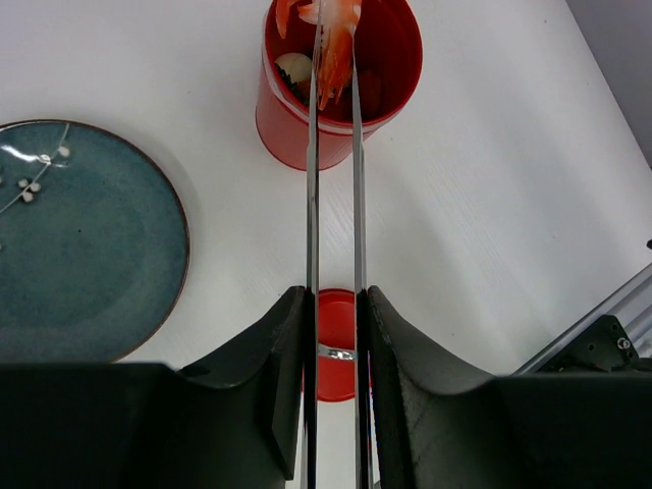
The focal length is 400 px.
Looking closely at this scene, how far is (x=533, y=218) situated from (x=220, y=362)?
452 millimetres

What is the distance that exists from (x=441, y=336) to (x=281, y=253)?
193 mm

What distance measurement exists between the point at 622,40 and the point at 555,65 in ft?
0.302

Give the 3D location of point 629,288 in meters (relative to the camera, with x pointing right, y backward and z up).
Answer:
(0.363, -0.480, -0.053)

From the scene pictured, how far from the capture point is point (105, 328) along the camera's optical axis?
0.342 meters

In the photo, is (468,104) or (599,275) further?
(599,275)

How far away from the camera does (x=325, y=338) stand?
1.229 ft

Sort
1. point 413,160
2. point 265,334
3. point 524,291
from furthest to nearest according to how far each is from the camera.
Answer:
point 524,291, point 413,160, point 265,334

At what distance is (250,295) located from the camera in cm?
38.2

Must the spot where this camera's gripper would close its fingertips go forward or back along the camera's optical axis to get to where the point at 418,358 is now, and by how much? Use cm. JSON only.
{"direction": "back", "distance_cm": 6.6}

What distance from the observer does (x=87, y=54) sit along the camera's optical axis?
1.154ft

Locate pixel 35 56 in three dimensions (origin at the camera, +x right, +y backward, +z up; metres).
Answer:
(-0.258, -0.343, 0.164)

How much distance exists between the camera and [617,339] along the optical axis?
0.455 m

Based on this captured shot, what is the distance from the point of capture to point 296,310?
0.119 metres

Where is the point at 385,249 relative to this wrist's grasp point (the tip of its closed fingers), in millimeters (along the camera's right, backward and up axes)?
(55, -263, 15)

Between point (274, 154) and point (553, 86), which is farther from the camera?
point (553, 86)

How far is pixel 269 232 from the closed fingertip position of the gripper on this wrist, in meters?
0.246

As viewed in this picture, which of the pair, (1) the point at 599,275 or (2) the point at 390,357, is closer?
(2) the point at 390,357

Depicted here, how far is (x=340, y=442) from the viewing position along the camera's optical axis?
1.315ft

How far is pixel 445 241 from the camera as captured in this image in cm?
42.7

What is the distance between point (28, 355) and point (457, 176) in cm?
43.4

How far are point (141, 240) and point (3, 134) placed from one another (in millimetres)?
132

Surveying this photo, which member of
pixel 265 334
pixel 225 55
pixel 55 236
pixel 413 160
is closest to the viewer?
pixel 265 334

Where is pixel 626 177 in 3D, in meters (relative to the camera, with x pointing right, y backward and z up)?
(0.360, -0.481, 0.082)

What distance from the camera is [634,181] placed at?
483 mm

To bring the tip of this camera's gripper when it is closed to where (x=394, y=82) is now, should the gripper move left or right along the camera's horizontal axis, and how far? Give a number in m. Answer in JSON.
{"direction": "right", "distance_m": 0.046}

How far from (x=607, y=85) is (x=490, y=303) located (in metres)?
0.309
